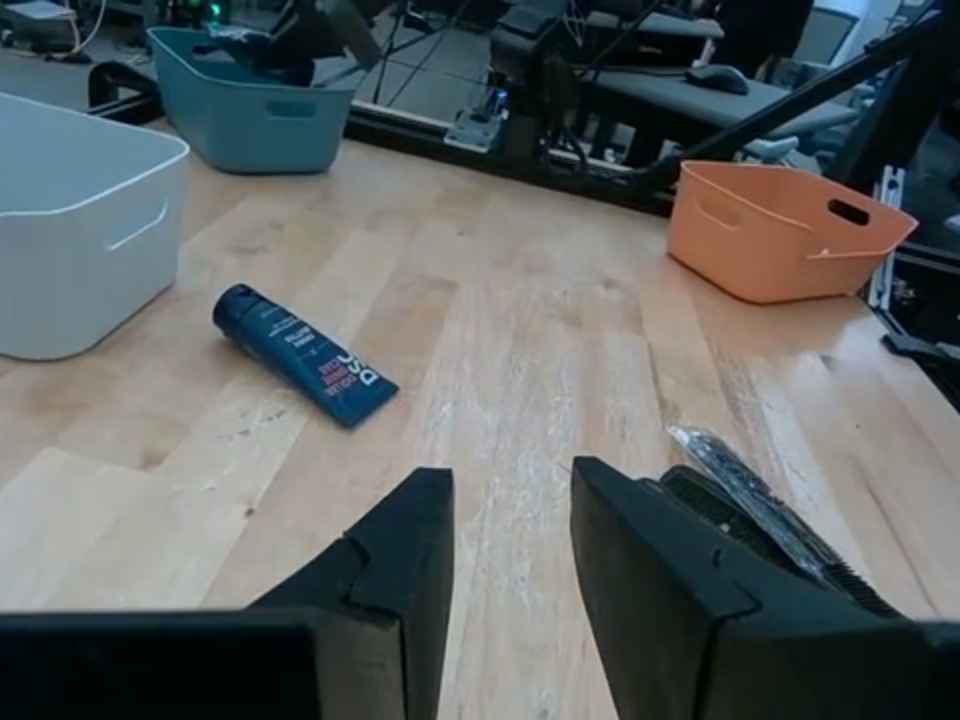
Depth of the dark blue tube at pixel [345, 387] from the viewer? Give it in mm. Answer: 330 mm
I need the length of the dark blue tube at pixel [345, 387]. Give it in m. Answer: 0.103 m
